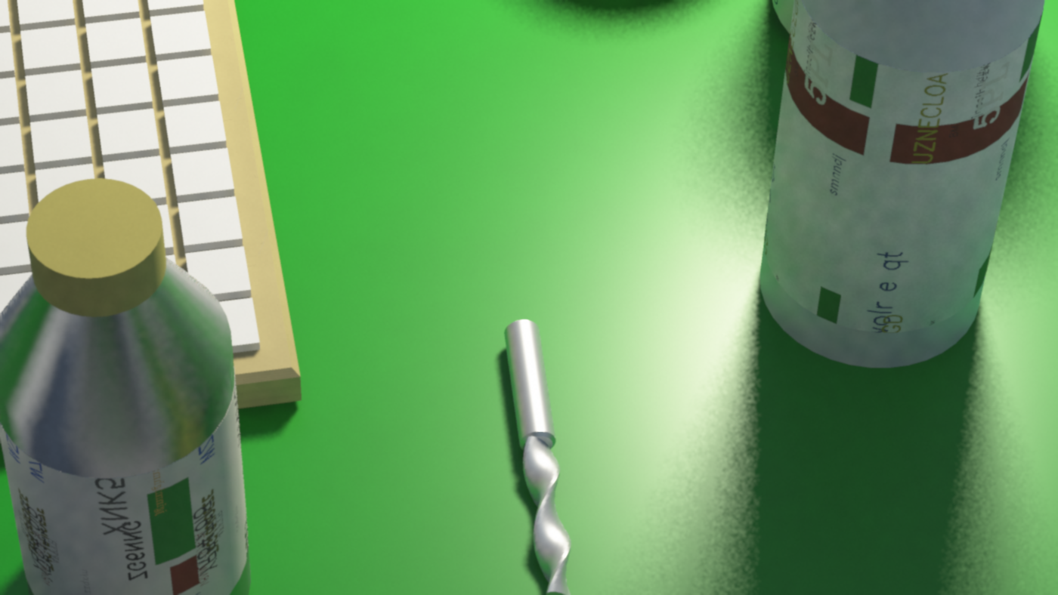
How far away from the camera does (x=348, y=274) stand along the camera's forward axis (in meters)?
0.816

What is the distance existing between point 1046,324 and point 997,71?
0.374 ft

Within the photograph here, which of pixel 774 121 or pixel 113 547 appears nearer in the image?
pixel 113 547

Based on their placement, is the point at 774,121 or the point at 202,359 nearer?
the point at 202,359

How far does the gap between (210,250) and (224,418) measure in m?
0.131

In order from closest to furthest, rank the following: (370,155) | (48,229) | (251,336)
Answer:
(48,229) → (251,336) → (370,155)

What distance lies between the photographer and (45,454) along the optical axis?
26.19 inches

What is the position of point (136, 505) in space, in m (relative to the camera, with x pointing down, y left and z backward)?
(0.048, 0.091, -0.676)

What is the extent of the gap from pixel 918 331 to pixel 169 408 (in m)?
0.228

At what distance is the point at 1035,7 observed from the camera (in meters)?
0.715

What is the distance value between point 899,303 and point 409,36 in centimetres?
18.7

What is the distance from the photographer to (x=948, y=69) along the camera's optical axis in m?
0.713

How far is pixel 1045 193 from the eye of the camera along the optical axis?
843 millimetres

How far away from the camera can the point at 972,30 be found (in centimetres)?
70.4

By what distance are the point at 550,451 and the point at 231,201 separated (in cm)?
11.8

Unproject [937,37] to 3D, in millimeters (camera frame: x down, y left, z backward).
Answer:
(-63, -99, -704)

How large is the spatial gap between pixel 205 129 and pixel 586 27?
0.128 m

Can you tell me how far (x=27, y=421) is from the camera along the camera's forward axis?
0.660 metres

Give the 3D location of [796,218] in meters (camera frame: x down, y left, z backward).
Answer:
(-0.021, -0.071, -0.774)

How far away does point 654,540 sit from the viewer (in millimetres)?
758

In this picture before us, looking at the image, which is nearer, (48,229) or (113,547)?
(48,229)

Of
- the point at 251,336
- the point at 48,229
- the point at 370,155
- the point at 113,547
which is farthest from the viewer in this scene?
the point at 370,155

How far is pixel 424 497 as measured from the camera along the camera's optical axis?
2.512ft
